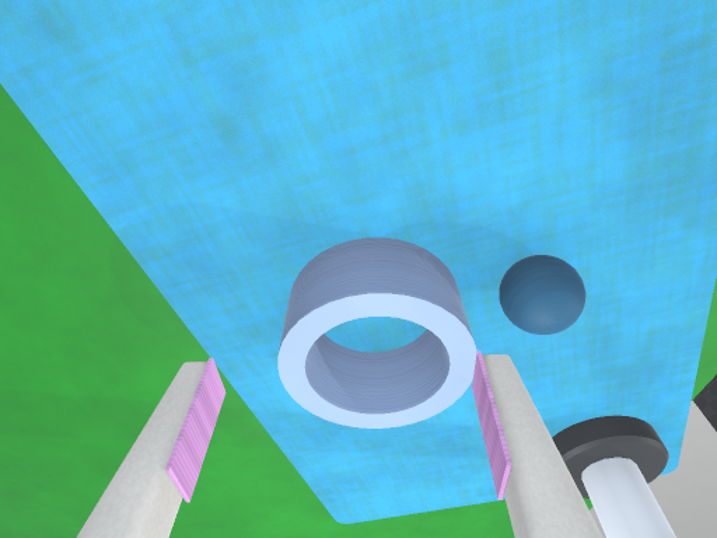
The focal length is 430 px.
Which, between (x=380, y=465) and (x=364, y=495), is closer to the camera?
(x=380, y=465)

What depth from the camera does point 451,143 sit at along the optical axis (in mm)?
205

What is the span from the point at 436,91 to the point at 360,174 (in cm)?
5.1

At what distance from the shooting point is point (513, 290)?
22.2cm

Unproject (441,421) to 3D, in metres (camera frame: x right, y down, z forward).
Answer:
(0.064, 0.117, 0.334)

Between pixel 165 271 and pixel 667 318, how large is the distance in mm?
307

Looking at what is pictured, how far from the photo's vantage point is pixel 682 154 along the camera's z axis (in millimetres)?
209

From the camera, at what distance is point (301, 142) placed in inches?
8.06

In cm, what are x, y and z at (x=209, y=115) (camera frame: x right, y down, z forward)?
(-6.8, -7.0, 19.7)

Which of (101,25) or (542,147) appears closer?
(101,25)

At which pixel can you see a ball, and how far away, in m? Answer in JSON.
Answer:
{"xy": [542, 294], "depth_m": 0.212}

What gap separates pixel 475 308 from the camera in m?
0.27

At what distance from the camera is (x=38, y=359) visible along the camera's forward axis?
292 mm

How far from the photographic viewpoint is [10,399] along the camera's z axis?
0.32 meters

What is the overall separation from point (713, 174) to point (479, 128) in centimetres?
12.2

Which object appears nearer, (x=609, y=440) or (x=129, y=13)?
(x=129, y=13)

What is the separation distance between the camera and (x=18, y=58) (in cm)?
18.3

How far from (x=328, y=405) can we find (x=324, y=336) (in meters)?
0.05
